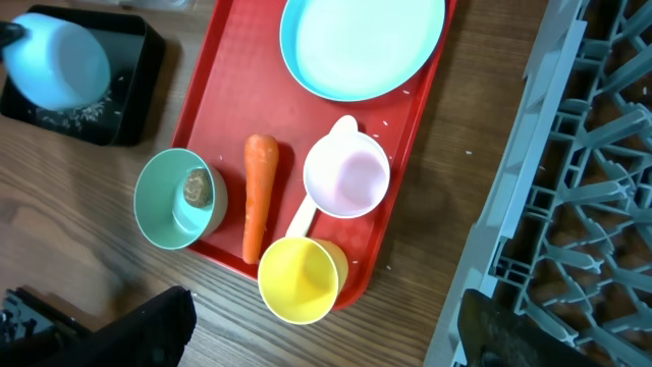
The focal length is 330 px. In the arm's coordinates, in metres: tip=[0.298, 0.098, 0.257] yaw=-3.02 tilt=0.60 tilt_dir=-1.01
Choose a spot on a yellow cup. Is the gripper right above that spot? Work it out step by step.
Yellow cup: pixel (304, 265)
Going straight down, the gripper lands at: (394, 244)
Gap right in the image ≈ -0.094 m
Gap up in the image ≈ -0.024 m
Image right, in the arm's axes = (cos(yaw), sin(yaw)) = (cos(-3.02), sin(-3.02)) = (-0.993, -0.121)
Image up, in the arm's axes = (-sin(yaw), cos(yaw)) = (0.121, -0.993)
Move = gap right · image right + gap up · image up = -0.094 · (-0.993, -0.121) + (-0.024) · (0.121, -0.993) = (0.090, 0.035) m
Goal = tip + move = (0.298, 0.098) + (0.090, 0.035) = (0.388, 0.133) m
Length of the move = √(0.090² + 0.035²) = 0.097 m
Lined up (within 0.02 m)? 0.097 ≥ 0.02, so no
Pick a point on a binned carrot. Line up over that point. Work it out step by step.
Binned carrot: pixel (261, 146)
Going straight down, the gripper lands at: (394, 244)
Gap right in the image ≈ -0.138 m
Gap up in the image ≈ 0.105 m
Image right, in the arm's axes = (cos(yaw), sin(yaw)) = (cos(-3.02), sin(-3.02)) = (-0.993, -0.121)
Image up, in the arm's axes = (-sin(yaw), cos(yaw)) = (0.121, -0.993)
Move = gap right · image right + gap up · image up = -0.138 · (-0.993, -0.121) + 0.105 · (0.121, -0.993) = (0.150, -0.088) m
Goal = tip + move = (0.298, 0.098) + (0.150, -0.088) = (0.448, 0.010) m
Length of the move = √(0.150² + (-0.088)²) = 0.174 m
Lined up before the move (within 0.02 m)? 0.174 ≥ 0.02, so no
